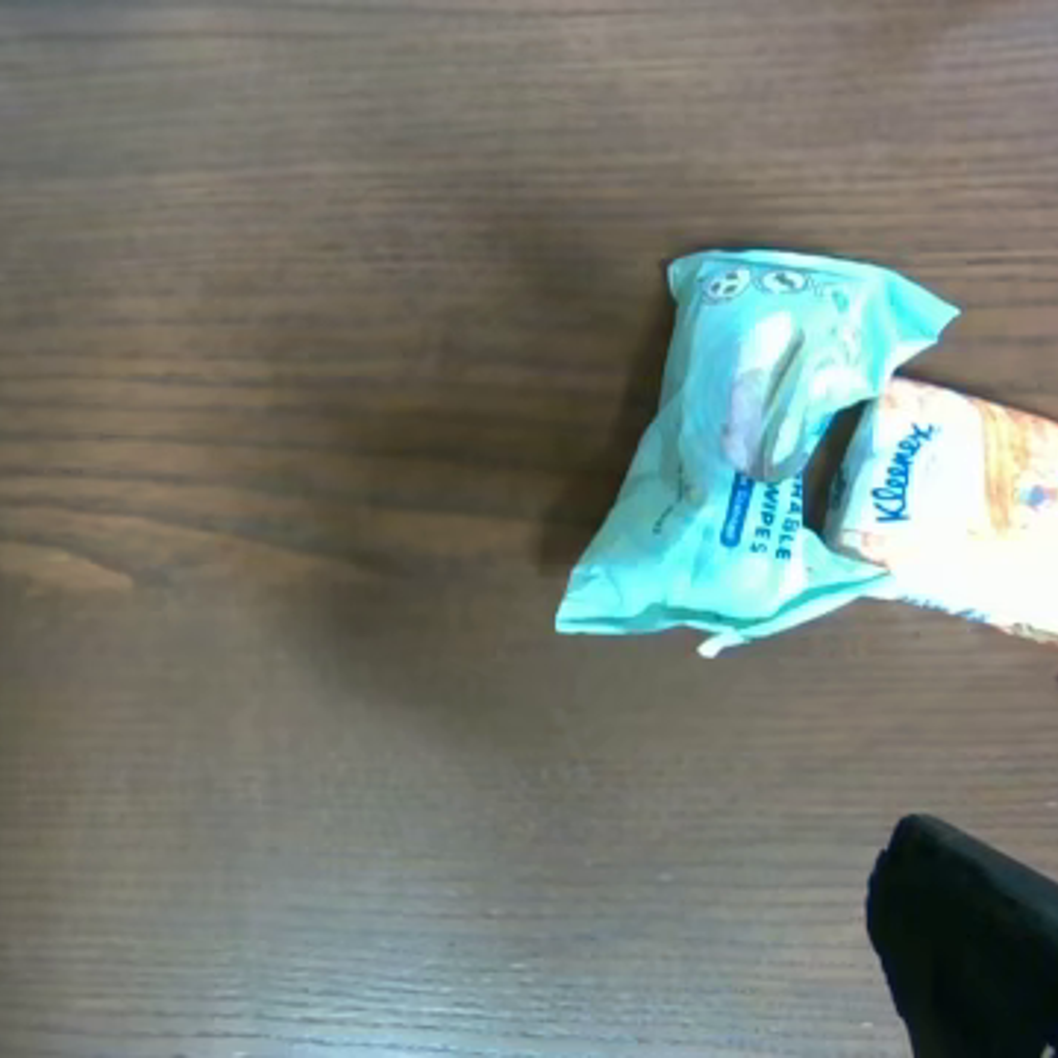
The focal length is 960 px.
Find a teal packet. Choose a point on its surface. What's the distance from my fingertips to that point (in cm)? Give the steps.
Where the fingertips would meet: pixel (400, 869), depth ≈ 9.5 cm
Teal packet: pixel (706, 559), depth ≈ 22.7 cm
Ahead = object depth - fingertip depth = 22.7 - 9.5 = 13.2 cm
Right of the fingertips ≈ 7.1 cm
Down from the fingertips ≈ -2.7 cm
Total distance = √(ahead² + right² + down²) = √(13.2² + 7.1² + (-2.7)²) = 15.2 cm
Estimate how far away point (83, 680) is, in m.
0.275
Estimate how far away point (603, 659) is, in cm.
26.4
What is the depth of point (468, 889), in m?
0.252
